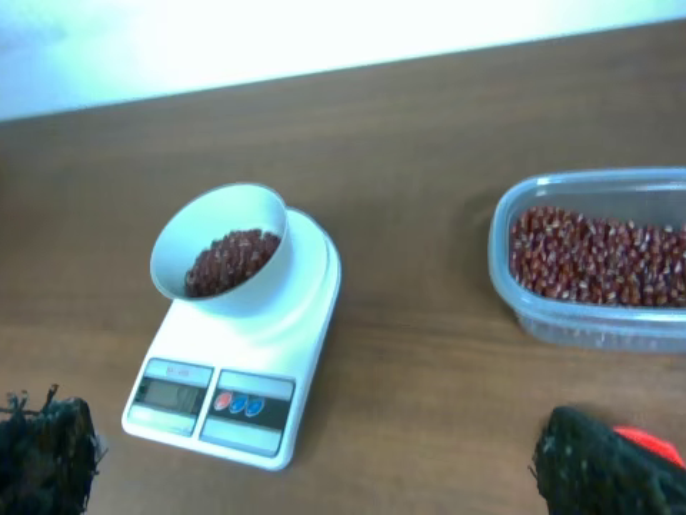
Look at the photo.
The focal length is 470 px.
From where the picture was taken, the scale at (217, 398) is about 362 millimeters away.
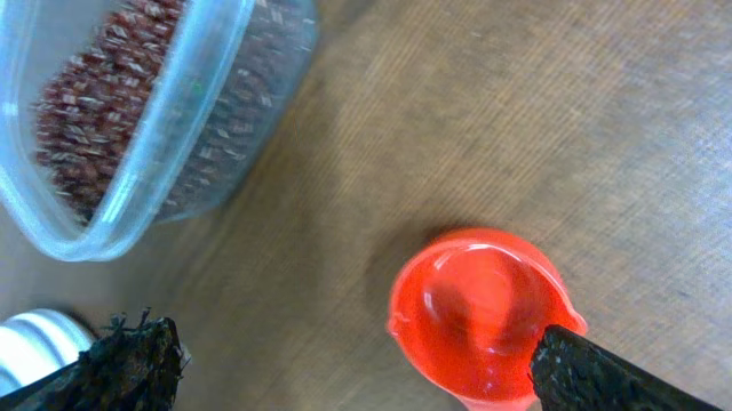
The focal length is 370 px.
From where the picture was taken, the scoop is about 144 millimeters away.
